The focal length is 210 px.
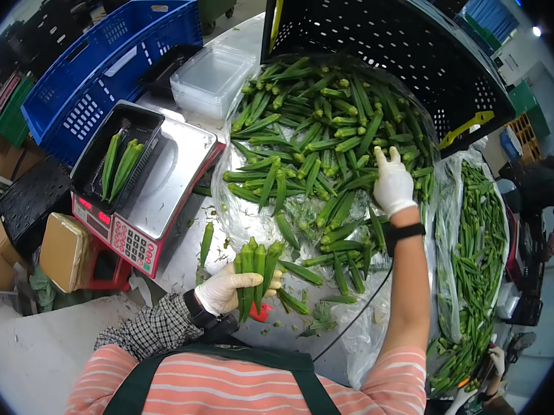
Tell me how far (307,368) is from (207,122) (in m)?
0.548

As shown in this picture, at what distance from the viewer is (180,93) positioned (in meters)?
0.434

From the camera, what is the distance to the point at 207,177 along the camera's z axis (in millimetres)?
454

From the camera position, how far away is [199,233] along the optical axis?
42.7cm

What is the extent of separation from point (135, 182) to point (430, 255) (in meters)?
0.765

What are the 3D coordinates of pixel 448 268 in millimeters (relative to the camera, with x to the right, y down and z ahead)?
(542, 189, 481)

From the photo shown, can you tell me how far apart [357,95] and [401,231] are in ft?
1.055

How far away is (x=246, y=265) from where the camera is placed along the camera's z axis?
0.310 meters

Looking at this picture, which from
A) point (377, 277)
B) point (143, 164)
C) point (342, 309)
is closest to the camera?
point (143, 164)

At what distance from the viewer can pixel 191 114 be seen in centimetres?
48.8

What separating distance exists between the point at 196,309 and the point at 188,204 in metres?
0.236

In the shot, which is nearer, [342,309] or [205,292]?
[205,292]

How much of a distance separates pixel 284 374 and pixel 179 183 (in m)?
0.338

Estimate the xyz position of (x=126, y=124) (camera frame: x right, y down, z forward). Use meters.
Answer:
(-0.313, -0.176, 0.339)

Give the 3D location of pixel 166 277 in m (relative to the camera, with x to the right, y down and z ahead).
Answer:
(-0.239, 0.153, 0.398)

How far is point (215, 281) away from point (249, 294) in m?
0.058

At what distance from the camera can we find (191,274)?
40.4cm

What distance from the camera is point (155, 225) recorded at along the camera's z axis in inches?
12.49

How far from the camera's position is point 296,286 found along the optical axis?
0.438 metres

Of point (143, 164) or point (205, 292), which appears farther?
point (143, 164)

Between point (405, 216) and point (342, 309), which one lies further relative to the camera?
point (342, 309)

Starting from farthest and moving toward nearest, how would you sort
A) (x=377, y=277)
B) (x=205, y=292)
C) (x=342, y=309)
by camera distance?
(x=377, y=277)
(x=342, y=309)
(x=205, y=292)

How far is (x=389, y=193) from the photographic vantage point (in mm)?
327
